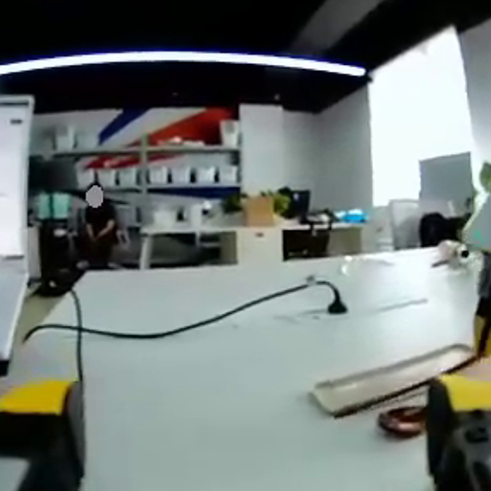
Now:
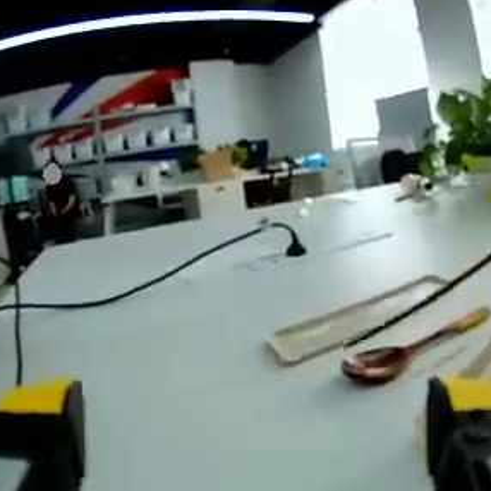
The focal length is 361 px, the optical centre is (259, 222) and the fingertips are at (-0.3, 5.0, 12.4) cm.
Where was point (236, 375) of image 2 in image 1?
[273, 421]
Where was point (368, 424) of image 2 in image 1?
[391, 474]
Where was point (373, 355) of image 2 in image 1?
[403, 412]
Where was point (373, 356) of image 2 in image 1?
[403, 413]
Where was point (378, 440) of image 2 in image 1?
[400, 486]
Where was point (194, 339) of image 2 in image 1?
[241, 382]
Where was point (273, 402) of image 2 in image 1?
[305, 449]
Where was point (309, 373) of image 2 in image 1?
[344, 424]
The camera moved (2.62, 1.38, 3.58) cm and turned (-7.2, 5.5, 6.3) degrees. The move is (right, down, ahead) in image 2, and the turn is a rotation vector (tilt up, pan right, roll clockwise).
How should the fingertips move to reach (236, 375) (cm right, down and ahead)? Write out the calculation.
In image 1: (273, 421)
Lens distortion: too large to triangulate
Depth by eye ≈ 28.6 cm
Right of the camera ≈ -2.0 cm
Down from the camera ≈ 13.0 cm
Offset = (right, down, depth) - fingertips = (-2.0, 13.0, 28.6) - (-0.3, 5.0, 12.4) = (-1.7, 8.0, 16.2) cm
If I closed now, would that point be between the fingertips? no
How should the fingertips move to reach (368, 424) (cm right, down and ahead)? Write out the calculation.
In image 1: (391, 474)
Lens distortion: too large to triangulate
Depth by eye ≈ 20.3 cm
Right of the camera ≈ 7.2 cm
Down from the camera ≈ 13.4 cm
Offset = (right, down, depth) - fingertips = (7.2, 13.4, 20.3) - (-0.3, 5.0, 12.4) = (7.5, 8.4, 7.9) cm
If I closed now, would that point be between the fingertips? no
